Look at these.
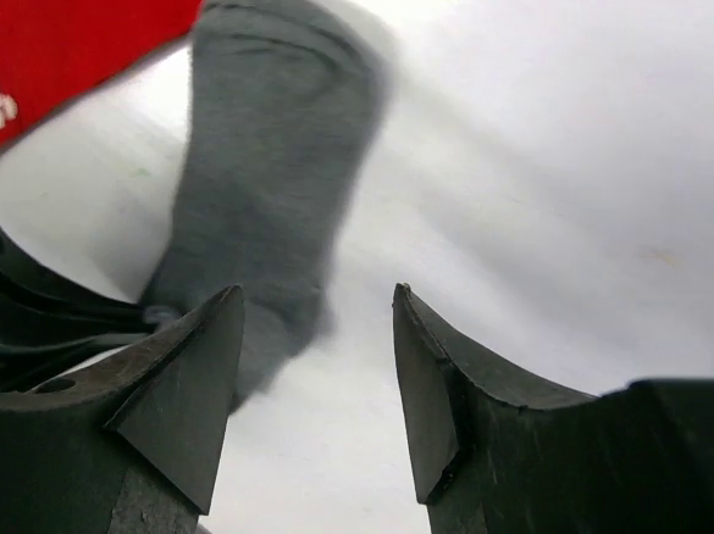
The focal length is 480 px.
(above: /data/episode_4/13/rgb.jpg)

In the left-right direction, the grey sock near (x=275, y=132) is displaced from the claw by 2.3 centimetres to the left.
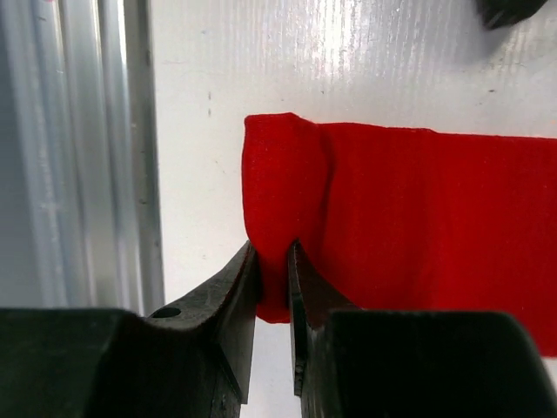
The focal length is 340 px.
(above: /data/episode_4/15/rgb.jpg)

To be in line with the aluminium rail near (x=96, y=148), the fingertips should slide 10.5 centimetres to the left.
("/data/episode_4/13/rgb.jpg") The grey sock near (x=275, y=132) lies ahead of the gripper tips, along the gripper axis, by 10.3 centimetres.
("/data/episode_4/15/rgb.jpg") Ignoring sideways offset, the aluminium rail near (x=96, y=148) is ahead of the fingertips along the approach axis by 7.0 centimetres.
